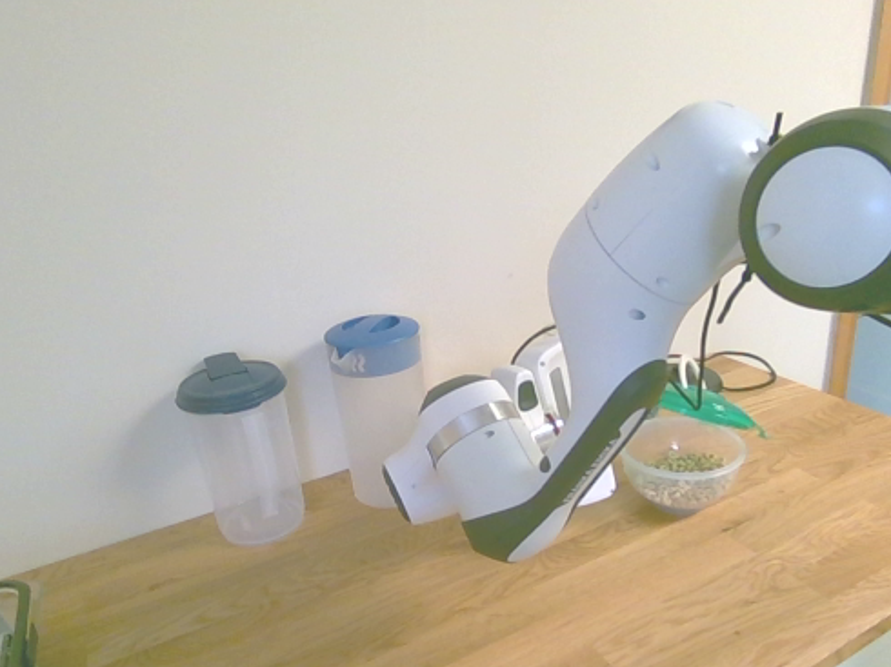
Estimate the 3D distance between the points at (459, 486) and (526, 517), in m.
0.077
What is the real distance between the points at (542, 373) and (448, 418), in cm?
15.4
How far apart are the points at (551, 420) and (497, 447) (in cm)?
16.0
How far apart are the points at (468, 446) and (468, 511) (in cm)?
6.0
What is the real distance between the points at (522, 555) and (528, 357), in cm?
24.1
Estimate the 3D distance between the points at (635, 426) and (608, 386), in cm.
5.7
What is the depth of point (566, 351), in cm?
53.8
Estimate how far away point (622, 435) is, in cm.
56.4
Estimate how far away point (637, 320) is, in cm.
50.2
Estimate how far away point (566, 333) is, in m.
0.531
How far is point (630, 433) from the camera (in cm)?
57.2
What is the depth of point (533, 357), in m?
0.791
